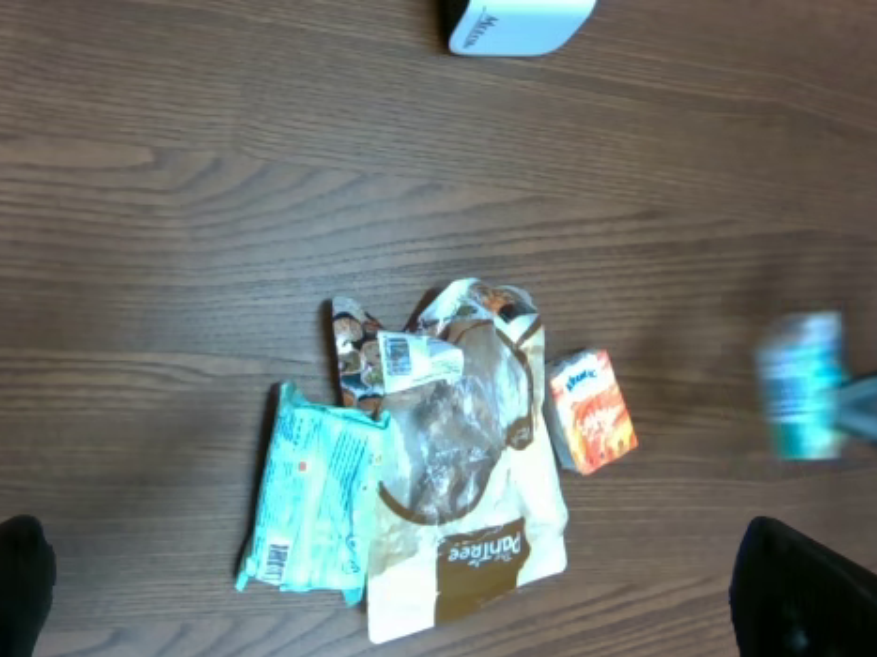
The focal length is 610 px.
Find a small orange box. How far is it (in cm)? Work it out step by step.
Pixel: (592, 432)
Edges: (566, 361), (603, 464)
Size in pixels = sqrt((603 - 566)**2 + (464 - 361)**2) = 109 px
True size ~ 7.6 cm
Depth = focal length * true size / size in pixels = 610 * 7.6 / 109 = 42.5 cm
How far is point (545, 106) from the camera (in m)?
0.436
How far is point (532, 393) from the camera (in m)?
0.405
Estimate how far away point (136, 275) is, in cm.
35.9
